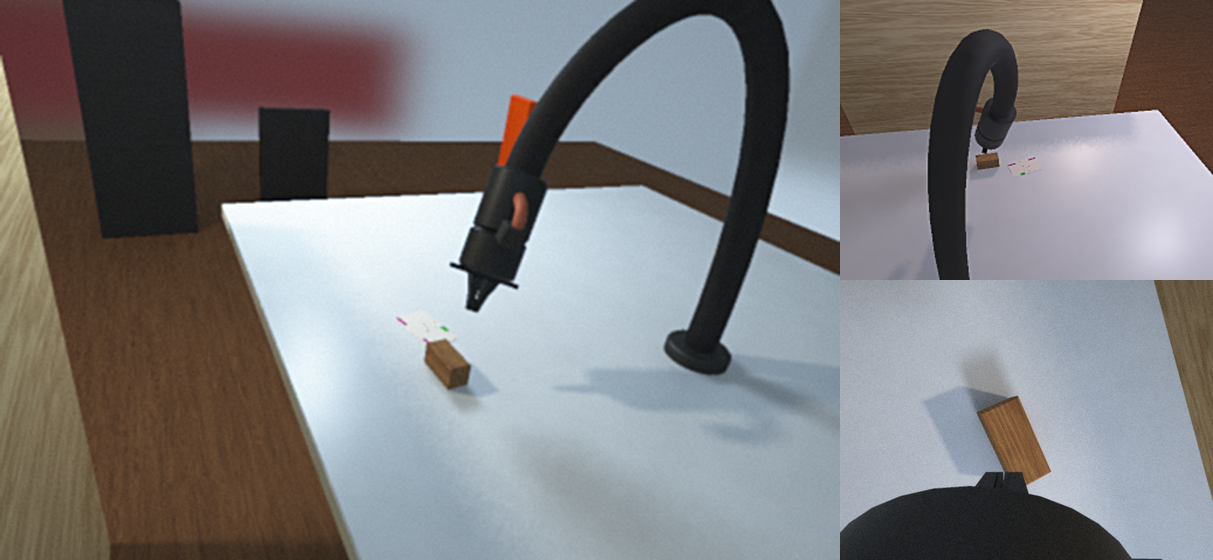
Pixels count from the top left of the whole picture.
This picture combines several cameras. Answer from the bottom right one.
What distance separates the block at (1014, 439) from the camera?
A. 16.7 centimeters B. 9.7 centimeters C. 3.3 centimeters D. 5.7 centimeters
A. 16.7 centimeters
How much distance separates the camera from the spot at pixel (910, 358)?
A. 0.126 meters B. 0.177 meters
B. 0.177 meters
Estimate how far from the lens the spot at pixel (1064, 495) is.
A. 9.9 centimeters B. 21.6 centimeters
B. 21.6 centimeters
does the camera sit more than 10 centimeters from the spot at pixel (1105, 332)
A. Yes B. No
A. Yes
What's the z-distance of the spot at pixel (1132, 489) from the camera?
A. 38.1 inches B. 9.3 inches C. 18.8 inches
B. 9.3 inches
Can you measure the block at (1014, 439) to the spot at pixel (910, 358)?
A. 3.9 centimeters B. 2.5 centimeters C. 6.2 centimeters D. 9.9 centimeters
D. 9.9 centimeters
